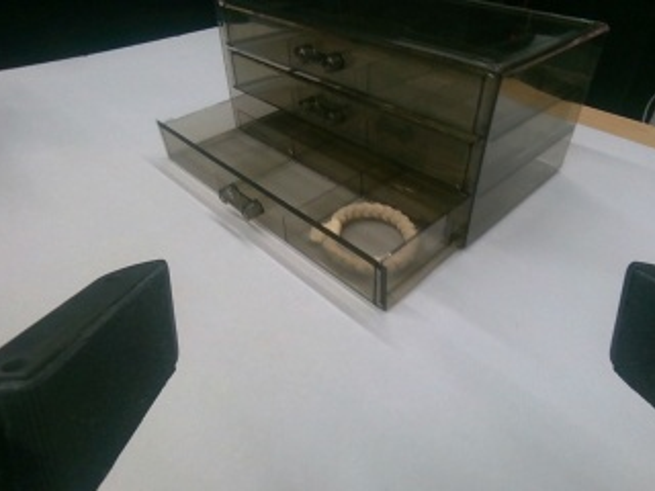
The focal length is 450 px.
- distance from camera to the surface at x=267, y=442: 6.8 inches
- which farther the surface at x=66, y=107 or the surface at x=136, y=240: the surface at x=66, y=107
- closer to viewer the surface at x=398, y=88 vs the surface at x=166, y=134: the surface at x=398, y=88
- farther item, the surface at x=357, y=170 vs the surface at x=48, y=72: the surface at x=48, y=72
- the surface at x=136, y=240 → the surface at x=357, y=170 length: 5.7 inches
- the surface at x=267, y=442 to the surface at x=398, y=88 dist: 7.3 inches
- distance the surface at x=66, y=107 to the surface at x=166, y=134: 7.1 inches
